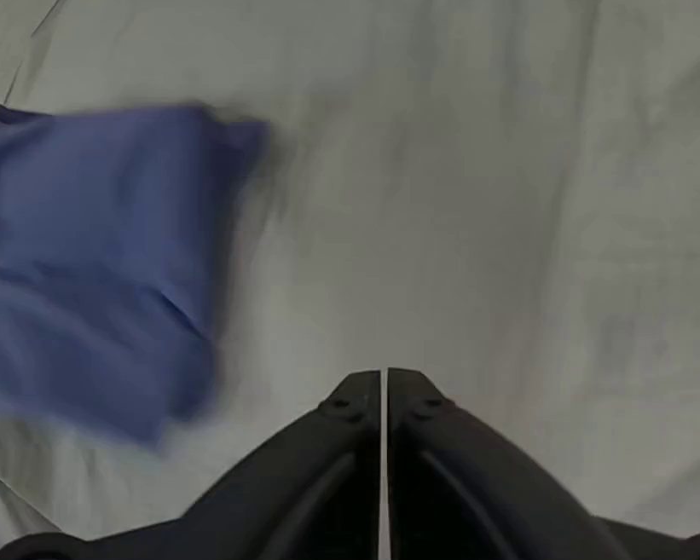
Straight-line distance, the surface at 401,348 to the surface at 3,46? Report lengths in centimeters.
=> 56 cm
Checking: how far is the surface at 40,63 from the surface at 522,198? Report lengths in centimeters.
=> 42 cm
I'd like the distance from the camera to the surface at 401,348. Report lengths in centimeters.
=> 18 cm
